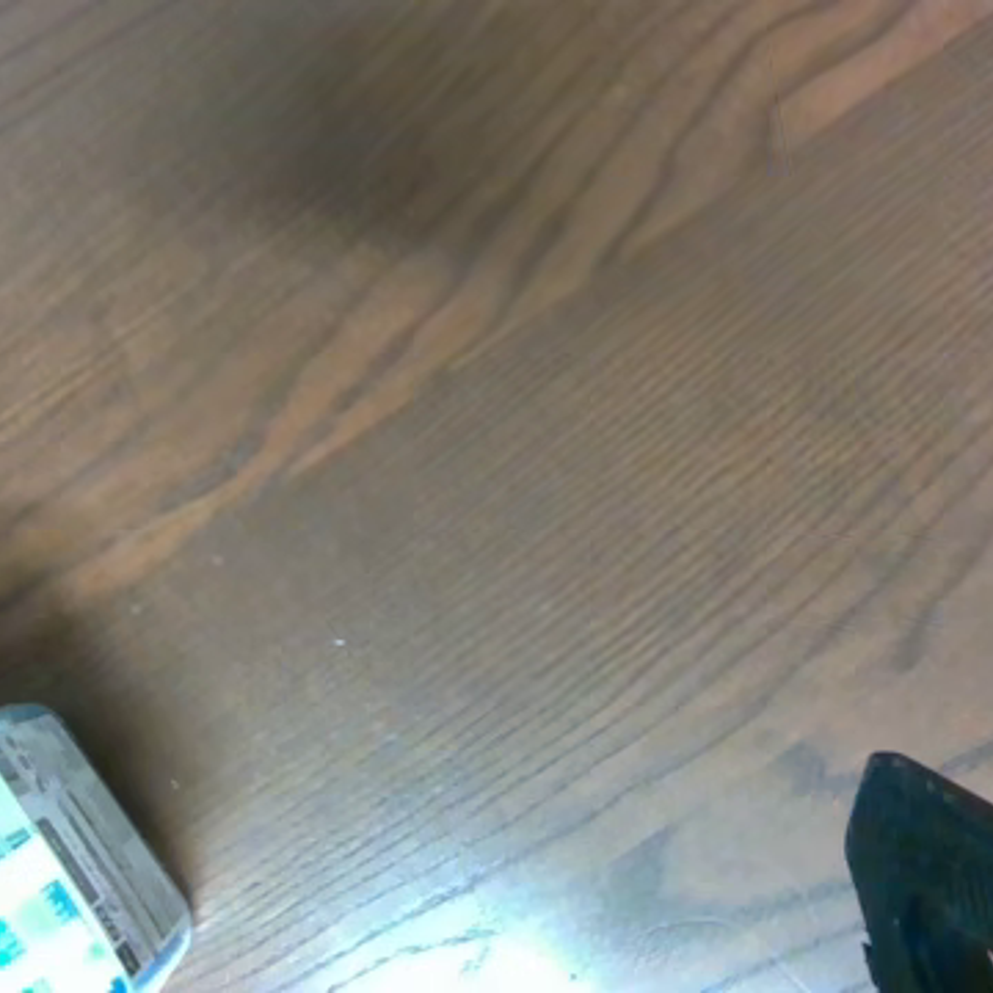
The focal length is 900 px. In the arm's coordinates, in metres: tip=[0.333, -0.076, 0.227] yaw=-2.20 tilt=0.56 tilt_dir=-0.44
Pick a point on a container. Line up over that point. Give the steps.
Container: pixel (67, 922)
Going straight down, the gripper lands at: (480, 665)
Gap right in the picture ≈ -0.125 m
Gap up in the picture ≈ -0.078 m
Picture right, in the arm's axes = (cos(yaw), sin(yaw)) = (cos(-2.20), sin(-2.20)) = (-0.589, -0.808)
Picture up, in the arm's axes = (-sin(yaw), cos(yaw)) = (0.808, -0.589)
Move = gap right × picture right + gap up × picture up = -0.125 × (-0.589, -0.808) + (-0.078) × (0.808, -0.589) = (0.011, 0.147) m
Target = tip + move = (0.333, -0.076) + (0.011, 0.147) = (0.344, 0.071) m
Distance to move = √(0.011² + 0.147²) = 0.147 m
Lined up already (within 0.02 m)? 0.147 ≥ 0.02, so no
